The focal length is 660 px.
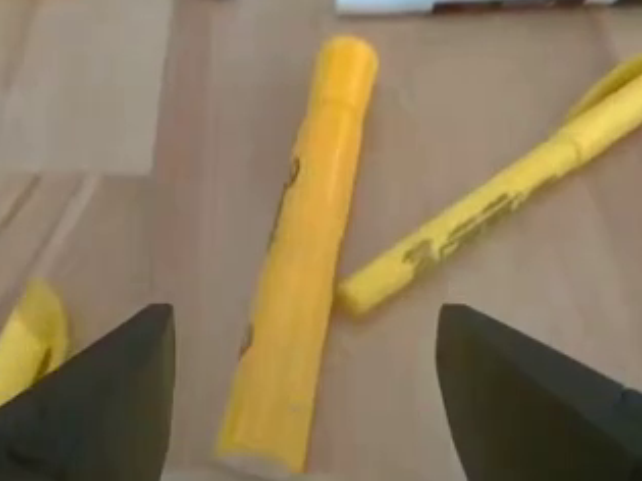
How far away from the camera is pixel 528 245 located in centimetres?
17.3

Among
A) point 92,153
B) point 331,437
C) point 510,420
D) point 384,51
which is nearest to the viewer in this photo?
point 510,420

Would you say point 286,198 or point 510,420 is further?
point 286,198

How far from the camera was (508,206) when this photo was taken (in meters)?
0.172

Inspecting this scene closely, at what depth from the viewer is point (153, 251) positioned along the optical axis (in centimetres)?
16.6

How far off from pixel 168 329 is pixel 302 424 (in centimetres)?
4.8

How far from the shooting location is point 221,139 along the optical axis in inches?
7.31

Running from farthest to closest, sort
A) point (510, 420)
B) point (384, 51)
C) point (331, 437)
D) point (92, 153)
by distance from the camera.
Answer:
1. point (384, 51)
2. point (92, 153)
3. point (331, 437)
4. point (510, 420)

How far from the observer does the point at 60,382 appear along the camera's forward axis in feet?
0.239

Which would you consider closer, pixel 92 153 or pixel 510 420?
pixel 510 420

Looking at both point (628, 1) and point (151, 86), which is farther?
point (628, 1)

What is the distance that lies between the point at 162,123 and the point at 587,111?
119 millimetres

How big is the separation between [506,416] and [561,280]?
9.0 centimetres

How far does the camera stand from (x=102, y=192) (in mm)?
175

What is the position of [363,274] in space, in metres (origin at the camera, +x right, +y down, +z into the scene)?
(0.009, 0.008, 0.158)

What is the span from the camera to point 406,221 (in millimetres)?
175

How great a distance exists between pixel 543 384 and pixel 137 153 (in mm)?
134

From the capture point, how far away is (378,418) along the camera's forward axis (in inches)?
5.84

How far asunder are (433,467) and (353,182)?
0.070m

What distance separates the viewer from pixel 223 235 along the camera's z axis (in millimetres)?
170

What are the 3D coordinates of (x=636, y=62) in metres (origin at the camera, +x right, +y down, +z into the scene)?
(0.091, -0.052, 0.201)

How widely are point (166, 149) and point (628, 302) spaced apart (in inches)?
4.91

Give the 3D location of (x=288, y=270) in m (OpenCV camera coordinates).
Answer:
(-0.008, 0.007, 0.149)
